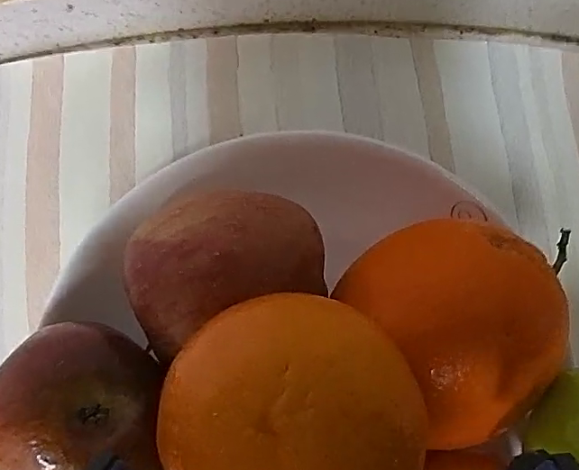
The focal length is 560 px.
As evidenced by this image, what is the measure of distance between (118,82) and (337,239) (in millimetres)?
122

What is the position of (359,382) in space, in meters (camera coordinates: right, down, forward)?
(0.015, 0.031, 0.112)

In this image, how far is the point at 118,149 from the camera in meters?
0.231

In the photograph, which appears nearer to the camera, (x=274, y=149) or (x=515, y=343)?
(x=515, y=343)

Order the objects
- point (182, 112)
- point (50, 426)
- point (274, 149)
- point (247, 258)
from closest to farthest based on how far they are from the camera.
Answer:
point (50, 426) < point (247, 258) < point (274, 149) < point (182, 112)

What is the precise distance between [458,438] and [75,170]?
0.186 m

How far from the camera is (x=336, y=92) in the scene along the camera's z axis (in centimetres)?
24.6

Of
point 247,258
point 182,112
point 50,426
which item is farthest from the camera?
point 182,112

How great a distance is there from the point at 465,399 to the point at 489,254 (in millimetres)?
44

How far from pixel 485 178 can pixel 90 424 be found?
198mm

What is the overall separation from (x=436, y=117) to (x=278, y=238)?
126 millimetres

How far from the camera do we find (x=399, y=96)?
249 mm

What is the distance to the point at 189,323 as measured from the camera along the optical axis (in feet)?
0.492

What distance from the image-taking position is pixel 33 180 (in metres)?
0.224

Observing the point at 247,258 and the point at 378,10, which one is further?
the point at 378,10

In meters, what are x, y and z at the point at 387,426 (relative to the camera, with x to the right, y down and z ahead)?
(0.021, 0.041, 0.111)

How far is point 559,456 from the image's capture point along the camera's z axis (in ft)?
0.324

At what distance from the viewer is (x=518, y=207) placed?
0.244 metres

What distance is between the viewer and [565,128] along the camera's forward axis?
0.257 meters

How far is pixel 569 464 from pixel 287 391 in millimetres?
61

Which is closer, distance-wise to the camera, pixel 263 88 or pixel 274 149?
pixel 274 149

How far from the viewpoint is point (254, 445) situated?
10.7cm

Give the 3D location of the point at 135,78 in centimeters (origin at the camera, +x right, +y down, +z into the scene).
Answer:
(-7.0, -7.2, 23.8)
